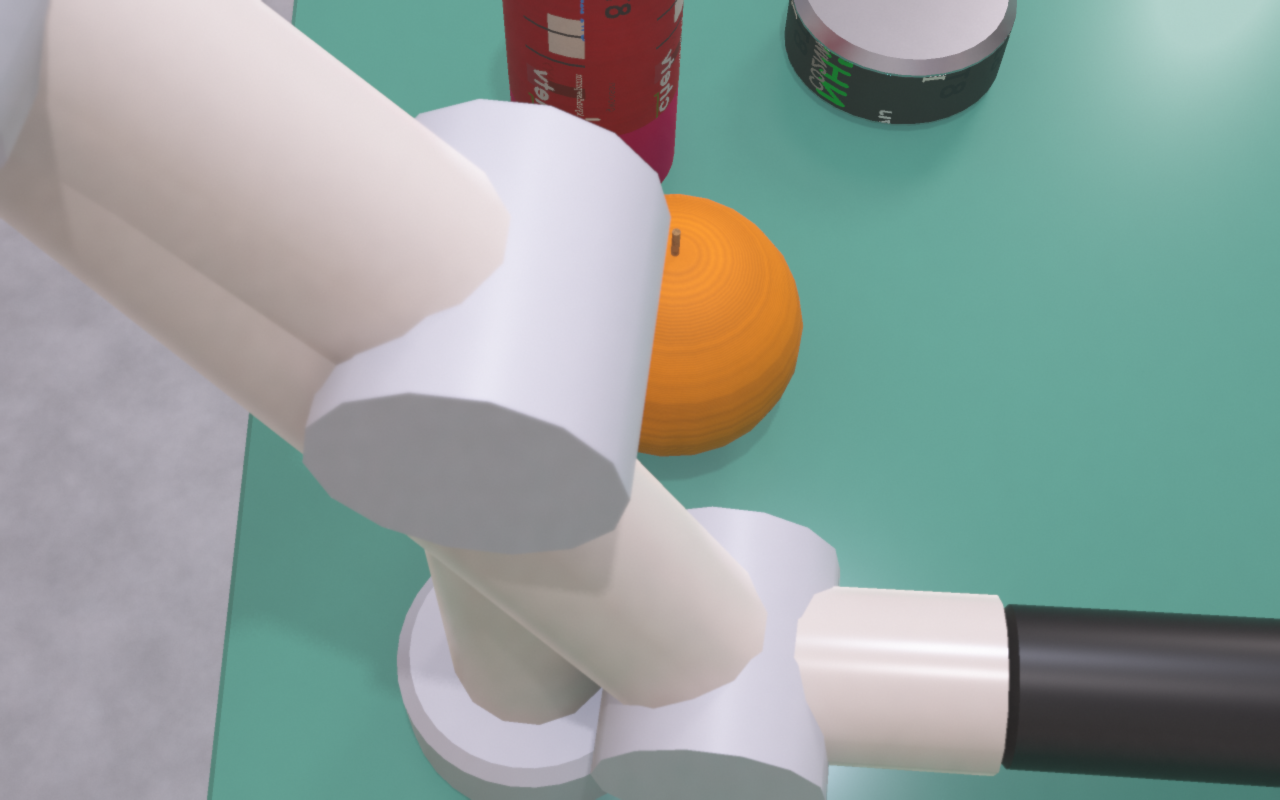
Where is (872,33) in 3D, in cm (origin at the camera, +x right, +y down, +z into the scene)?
(8.5, -13.4, 53.8)

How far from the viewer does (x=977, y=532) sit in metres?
0.47

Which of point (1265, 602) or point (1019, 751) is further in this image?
point (1265, 602)

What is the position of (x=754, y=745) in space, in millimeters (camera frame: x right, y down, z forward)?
(27, 80, 342)

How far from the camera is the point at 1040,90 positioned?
0.57 m

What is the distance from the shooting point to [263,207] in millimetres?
223

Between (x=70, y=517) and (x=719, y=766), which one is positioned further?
(x=70, y=517)

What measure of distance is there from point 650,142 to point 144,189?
0.32m

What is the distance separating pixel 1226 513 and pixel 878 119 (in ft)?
0.63

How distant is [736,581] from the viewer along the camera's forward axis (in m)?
0.35

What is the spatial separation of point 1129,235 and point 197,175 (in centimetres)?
40.3

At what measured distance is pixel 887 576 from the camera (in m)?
0.46

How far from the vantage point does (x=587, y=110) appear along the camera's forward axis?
1.611 ft

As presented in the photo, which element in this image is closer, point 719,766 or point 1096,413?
point 719,766

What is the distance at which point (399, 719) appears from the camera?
0.44 metres

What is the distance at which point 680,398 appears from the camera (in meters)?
0.43

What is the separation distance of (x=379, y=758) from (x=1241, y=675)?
237 millimetres

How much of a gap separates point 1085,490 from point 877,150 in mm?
155

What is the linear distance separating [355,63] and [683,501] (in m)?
0.23

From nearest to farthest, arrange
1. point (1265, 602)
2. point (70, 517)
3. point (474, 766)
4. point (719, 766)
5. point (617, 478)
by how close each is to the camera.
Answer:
point (617, 478), point (719, 766), point (474, 766), point (1265, 602), point (70, 517)

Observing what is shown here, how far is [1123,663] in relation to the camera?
0.35 meters

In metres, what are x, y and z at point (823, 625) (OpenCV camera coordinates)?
(0.045, 0.055, 0.361)

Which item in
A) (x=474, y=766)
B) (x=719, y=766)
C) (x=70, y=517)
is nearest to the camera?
(x=719, y=766)
